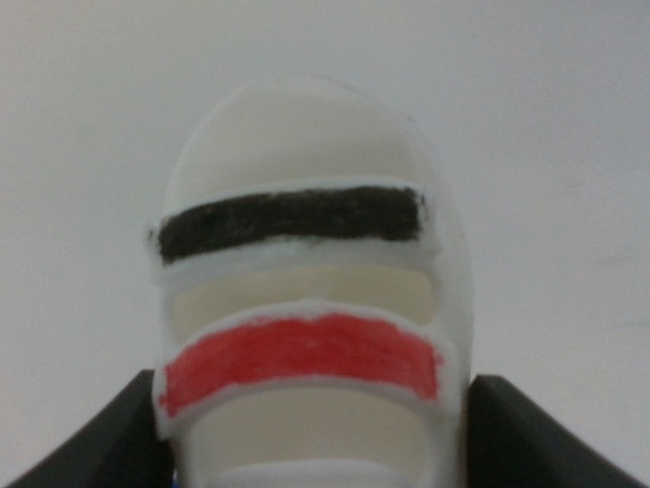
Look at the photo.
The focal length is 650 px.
Q: depth of the surface at (348, 414)
Answer in metres. Number only.
A: 0.092
Q: Which sits in front relative to the camera, the surface at (401, 230) or the surface at (77, 47)?
A: surface at (401, 230)
Q: Need depth of the shoe @ (309, 319) from the camera. Answer in metres. Number only.
A: 0.091
